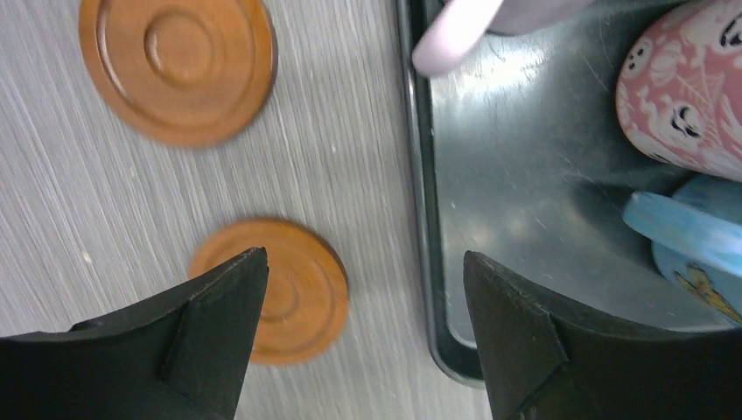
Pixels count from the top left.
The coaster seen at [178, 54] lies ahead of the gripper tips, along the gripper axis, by 12.2cm.
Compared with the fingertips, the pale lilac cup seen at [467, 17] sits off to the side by 3.8cm right.
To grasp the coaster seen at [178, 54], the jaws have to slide left.
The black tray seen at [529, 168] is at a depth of 22.7cm.
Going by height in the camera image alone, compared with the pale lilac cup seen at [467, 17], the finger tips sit lower.
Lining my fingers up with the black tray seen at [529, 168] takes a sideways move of 9.8cm right.
